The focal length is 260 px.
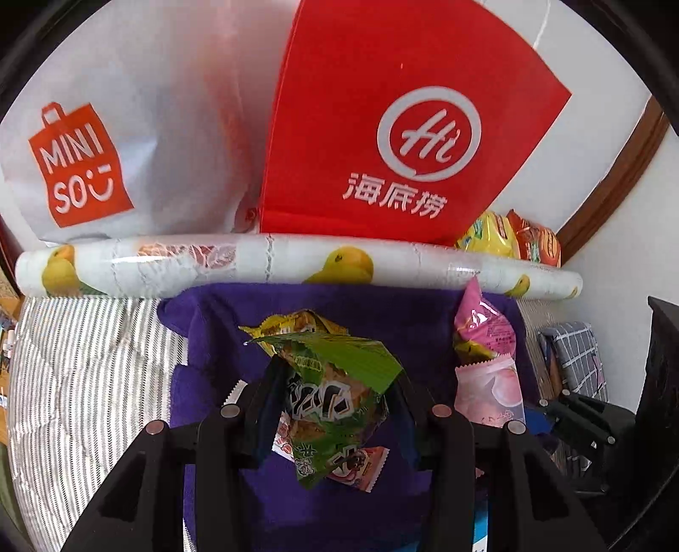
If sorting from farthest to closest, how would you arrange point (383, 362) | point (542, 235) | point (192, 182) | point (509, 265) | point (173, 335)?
point (542, 235), point (509, 265), point (173, 335), point (192, 182), point (383, 362)

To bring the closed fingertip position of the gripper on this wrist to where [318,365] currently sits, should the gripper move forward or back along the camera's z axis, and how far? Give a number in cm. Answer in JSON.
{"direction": "back", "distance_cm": 3.0}

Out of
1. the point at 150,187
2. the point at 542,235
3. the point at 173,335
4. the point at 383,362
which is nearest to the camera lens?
the point at 383,362

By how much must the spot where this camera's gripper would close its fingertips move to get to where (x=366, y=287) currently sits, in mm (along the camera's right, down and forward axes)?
(26, -41, 83)

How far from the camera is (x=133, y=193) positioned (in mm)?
124

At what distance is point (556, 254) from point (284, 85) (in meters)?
0.58

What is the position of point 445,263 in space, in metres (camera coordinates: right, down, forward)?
(0.102, -0.030, 0.226)

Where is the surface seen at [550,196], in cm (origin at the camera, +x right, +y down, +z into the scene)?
(44.2, -20.3, 37.1)

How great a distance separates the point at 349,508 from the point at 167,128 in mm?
282

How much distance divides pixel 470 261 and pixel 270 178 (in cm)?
20.3

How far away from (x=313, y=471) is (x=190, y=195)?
19.1 centimetres

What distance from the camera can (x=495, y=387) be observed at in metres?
0.13

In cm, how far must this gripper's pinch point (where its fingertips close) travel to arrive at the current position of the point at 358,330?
9.9

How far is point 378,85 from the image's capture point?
0.12 m

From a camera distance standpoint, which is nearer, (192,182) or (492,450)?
(492,450)

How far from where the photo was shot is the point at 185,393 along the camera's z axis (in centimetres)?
13.2

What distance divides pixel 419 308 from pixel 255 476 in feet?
0.66

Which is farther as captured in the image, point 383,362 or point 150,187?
point 150,187

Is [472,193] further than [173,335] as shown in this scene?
Yes

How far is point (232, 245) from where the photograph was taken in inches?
6.64

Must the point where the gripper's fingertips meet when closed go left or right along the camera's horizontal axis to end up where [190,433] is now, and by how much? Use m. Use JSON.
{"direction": "left", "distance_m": 0.049}

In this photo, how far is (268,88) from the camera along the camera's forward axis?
7.45 inches

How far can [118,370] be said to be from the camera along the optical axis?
150 millimetres

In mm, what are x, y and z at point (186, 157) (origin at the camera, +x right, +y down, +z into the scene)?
(-98, -90, 134)

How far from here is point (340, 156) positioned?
0.560 ft

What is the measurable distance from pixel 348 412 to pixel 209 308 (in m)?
0.12

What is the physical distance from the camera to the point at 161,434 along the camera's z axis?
6.0 cm
